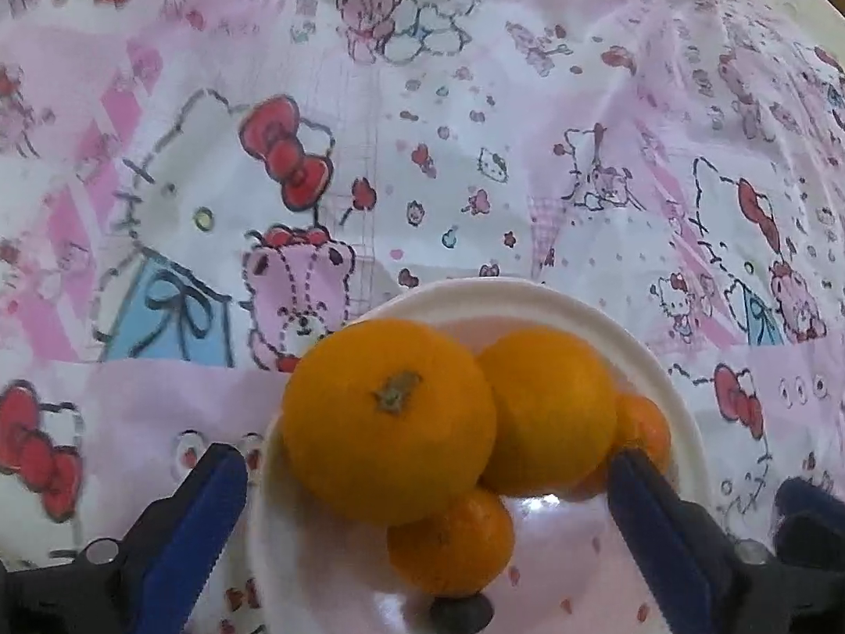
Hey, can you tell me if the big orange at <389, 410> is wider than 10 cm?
no

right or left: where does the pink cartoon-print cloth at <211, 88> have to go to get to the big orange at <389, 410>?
right

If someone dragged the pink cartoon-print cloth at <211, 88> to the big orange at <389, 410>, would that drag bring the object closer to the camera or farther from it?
closer

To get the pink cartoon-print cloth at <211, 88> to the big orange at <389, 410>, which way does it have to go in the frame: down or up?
down

